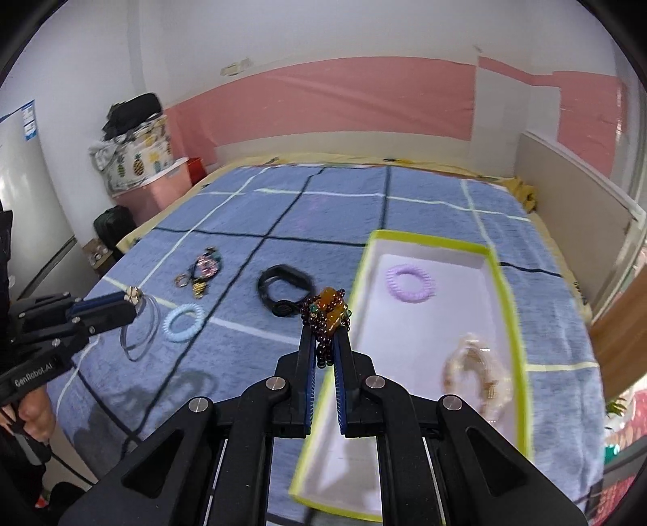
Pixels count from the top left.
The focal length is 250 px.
The camera is separated from the pineapple bag near (138,162) by 1017 millimetres.
Relative to the camera, pixel (394,265) sits at a depth of 285 millimetres.
The pineapple bag near (138,162) lies at a distance from the yellow-green box near (506,291) of about 1601 millimetres.
When pixel (204,215) and pixel (372,319) are compared by distance to the camera, the closer is pixel (372,319).
